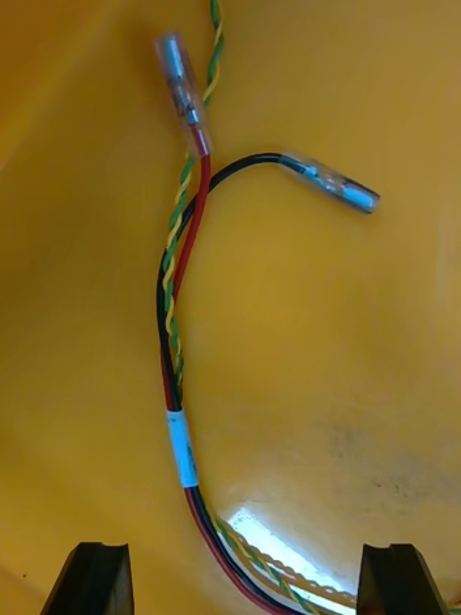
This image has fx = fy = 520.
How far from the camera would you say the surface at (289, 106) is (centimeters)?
approximately 10.6 cm
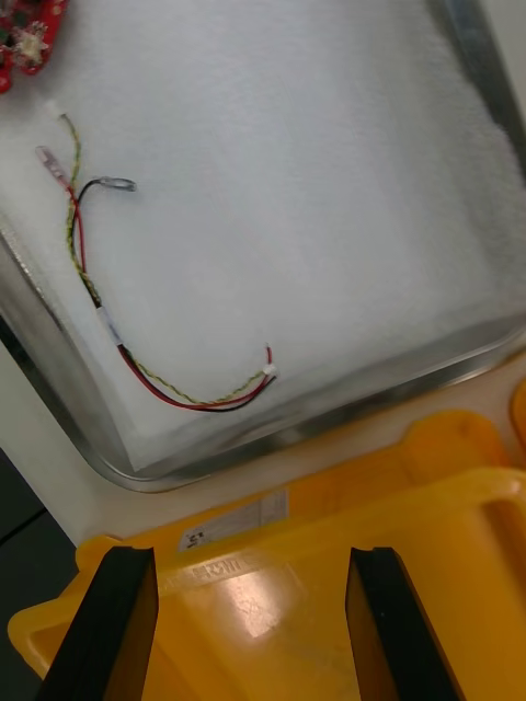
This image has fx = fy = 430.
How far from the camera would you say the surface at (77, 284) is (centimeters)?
approximately 24.0 cm
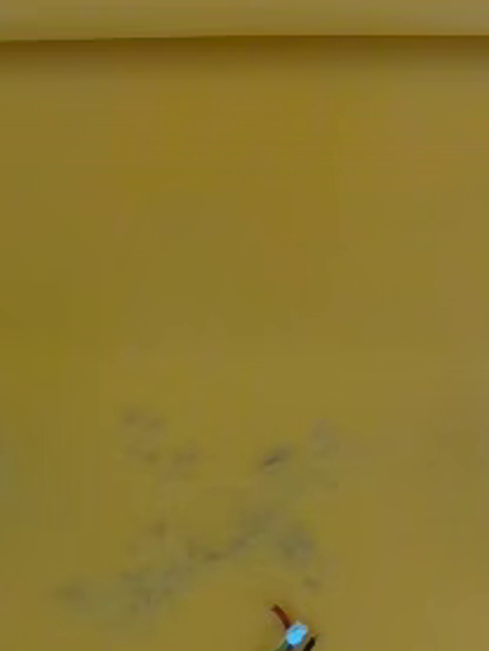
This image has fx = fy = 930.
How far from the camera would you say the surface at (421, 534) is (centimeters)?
approximately 25.1 cm
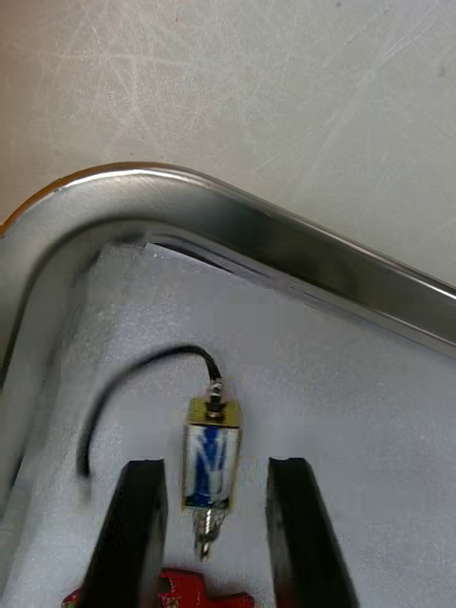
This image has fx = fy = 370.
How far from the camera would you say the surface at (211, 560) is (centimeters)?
approximately 13.7 cm
